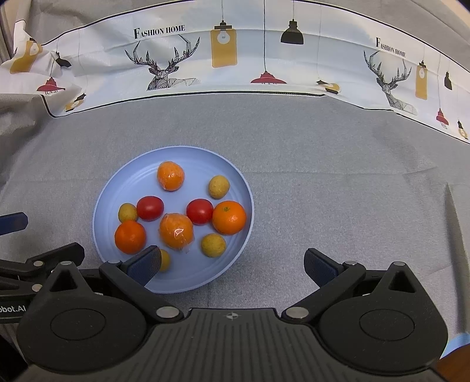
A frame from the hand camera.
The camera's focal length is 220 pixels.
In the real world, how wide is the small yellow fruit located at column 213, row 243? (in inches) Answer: Just about 1.1 in.
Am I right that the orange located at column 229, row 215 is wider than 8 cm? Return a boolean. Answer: false
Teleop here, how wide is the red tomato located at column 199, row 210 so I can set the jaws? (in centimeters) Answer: I'd estimate 3.1 cm.
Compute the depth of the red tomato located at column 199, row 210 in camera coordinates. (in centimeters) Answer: Roughly 24.8 cm from the viewpoint.
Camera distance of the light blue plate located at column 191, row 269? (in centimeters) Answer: Close to 23.0 cm.
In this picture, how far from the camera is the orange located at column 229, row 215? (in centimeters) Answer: About 23.6 cm from the camera.
